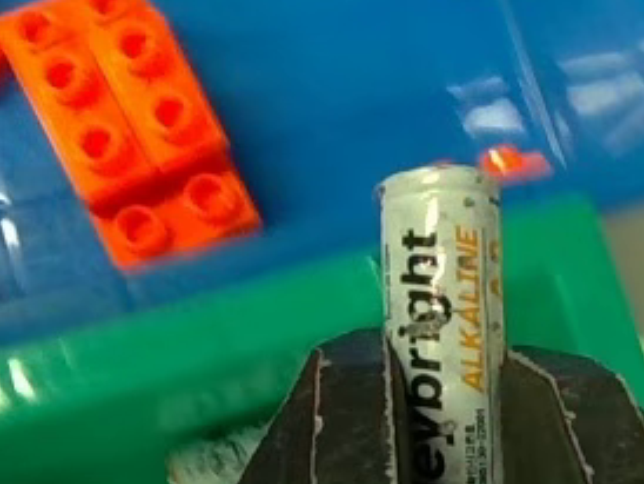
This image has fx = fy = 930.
Along the camera's viewing axis, the spot at pixel (182,106) is 197 millimeters out.
The spot at pixel (318,304) and the spot at pixel (353,363) differ in depth, and the closer of them is the spot at pixel (353,363).
When the spot at pixel (497,367) and the spot at pixel (553,449) are compared by camera distance, the farther is the spot at pixel (497,367).
From the lens, the spot at pixel (440,358) is about 100 millimeters away.
Relative to the camera, the spot at pixel (231,452) sits at a depth of 187 millimeters.
In the real scene, the spot at pixel (353,363) and the spot at pixel (231,452) are separated by 98 millimeters, point to point.
